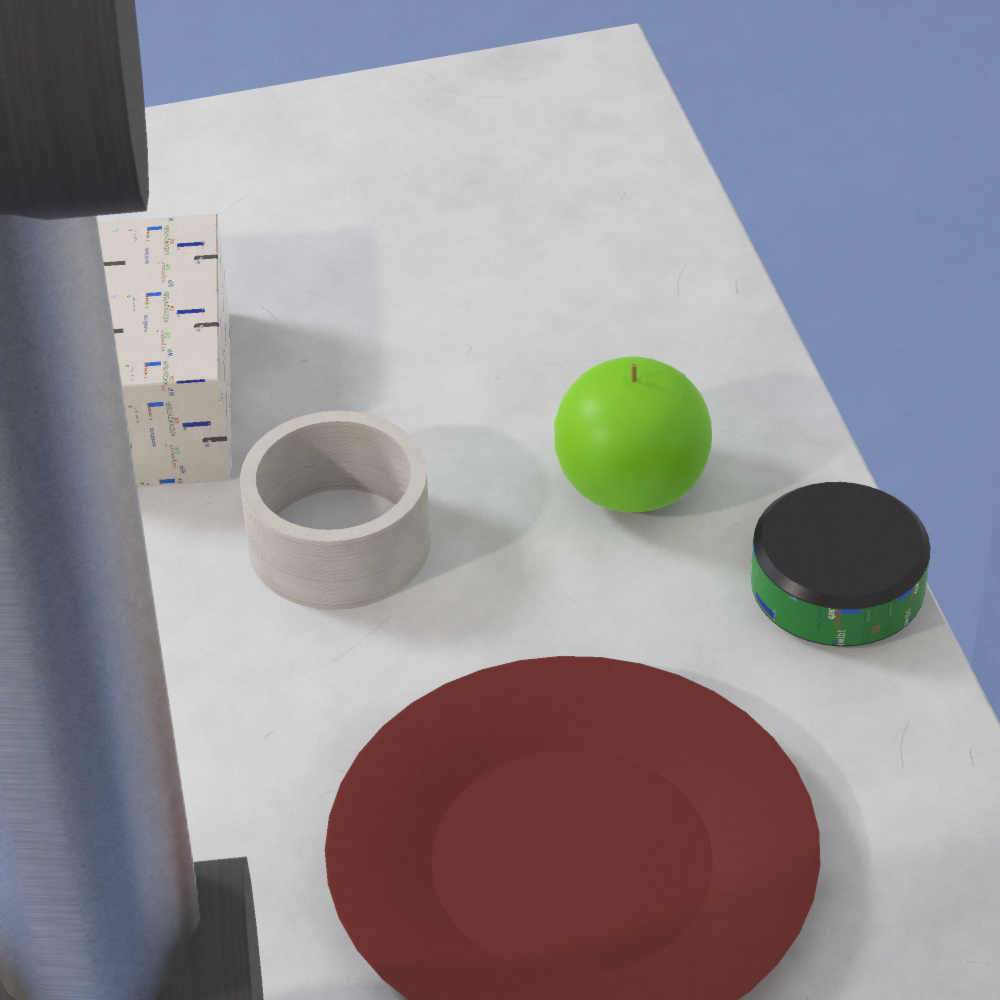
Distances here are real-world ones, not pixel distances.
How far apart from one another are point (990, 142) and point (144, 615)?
7.501 ft

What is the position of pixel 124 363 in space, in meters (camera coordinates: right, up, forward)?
(-0.187, 0.068, 1.355)

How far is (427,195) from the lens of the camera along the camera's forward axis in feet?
5.11

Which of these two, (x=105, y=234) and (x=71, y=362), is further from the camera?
(x=105, y=234)

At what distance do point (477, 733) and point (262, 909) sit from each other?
0.433 ft

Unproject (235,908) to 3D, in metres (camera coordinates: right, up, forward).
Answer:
(-0.098, -0.151, 1.004)

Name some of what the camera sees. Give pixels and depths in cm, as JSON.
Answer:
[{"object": "can", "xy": [840, 563], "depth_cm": 129.6}, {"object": "plate", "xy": [572, 839], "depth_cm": 122.1}]

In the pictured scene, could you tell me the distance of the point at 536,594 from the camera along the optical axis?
1334mm

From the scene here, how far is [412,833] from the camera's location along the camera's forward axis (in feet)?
4.00

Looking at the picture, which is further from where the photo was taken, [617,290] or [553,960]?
[617,290]

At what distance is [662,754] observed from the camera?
1251mm

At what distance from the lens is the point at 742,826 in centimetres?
121.7

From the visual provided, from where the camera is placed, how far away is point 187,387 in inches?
53.05

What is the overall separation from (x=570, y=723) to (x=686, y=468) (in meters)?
0.15

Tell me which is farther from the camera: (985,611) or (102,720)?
(985,611)

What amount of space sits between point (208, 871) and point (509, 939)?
20.1cm

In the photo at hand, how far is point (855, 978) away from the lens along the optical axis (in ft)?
3.84

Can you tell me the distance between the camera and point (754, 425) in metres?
1.42
